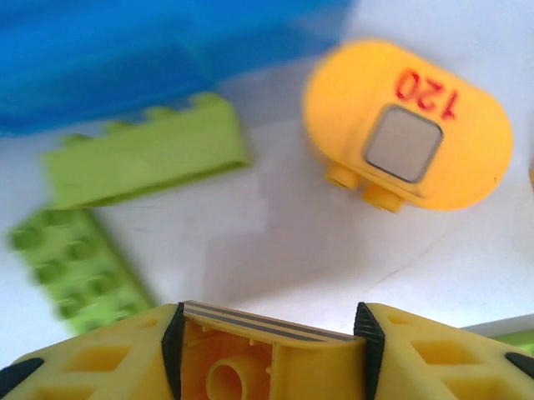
- true width of the yellow lego at (399,127): 63 mm
